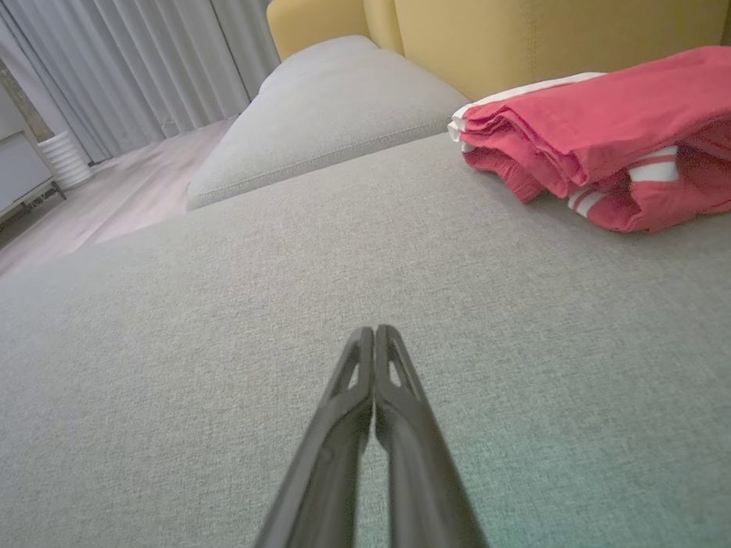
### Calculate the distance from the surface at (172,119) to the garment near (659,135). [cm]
412.4

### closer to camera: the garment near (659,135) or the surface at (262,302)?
garment near (659,135)

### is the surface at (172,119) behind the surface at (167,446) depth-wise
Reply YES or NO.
YES.

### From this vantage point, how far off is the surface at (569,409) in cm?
15.1

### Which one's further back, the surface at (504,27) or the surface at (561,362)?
surface at (504,27)

